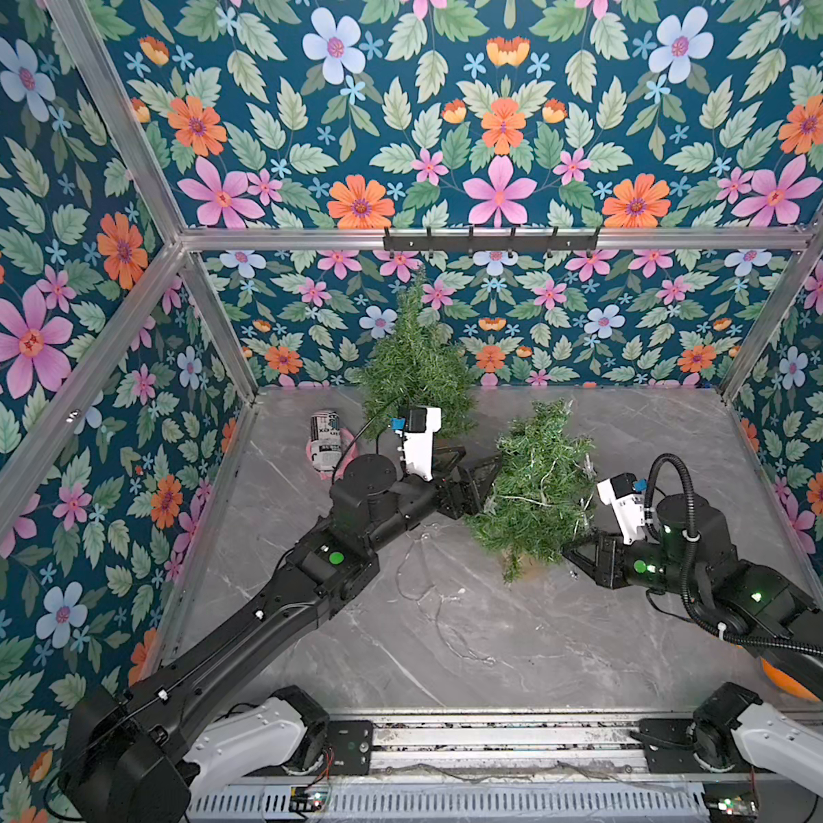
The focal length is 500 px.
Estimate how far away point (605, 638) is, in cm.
86.0
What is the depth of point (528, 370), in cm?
122.7
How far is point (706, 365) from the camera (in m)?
1.22
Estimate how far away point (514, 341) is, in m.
1.16
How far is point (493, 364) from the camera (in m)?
1.21
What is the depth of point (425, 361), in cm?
83.2
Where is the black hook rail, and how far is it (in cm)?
(512, 242), 93.3 cm
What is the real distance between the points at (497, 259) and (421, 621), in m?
0.70
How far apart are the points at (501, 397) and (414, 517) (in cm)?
66.7
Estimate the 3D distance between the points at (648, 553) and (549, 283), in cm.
63.2
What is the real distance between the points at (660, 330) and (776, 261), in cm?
24.8
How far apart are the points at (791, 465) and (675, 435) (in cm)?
23.3
